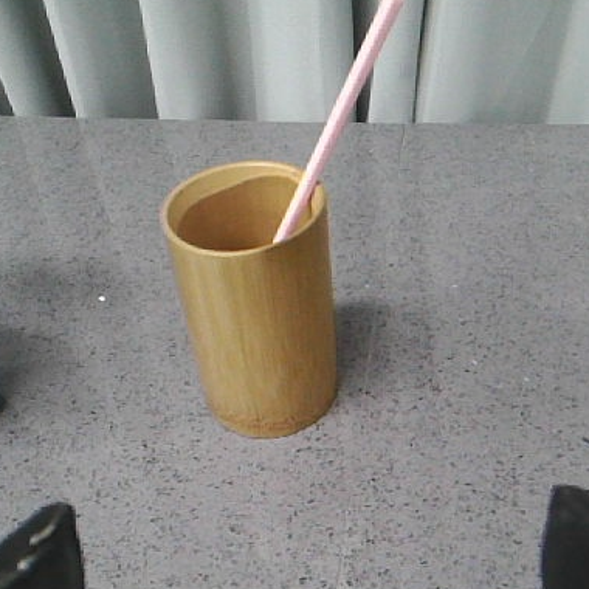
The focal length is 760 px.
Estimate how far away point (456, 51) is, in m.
0.64
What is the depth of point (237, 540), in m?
0.38
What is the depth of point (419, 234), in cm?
55.9
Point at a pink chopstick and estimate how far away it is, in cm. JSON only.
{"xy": [340, 112], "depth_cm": 35.0}
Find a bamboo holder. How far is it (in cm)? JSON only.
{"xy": [254, 295], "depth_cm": 34.7}
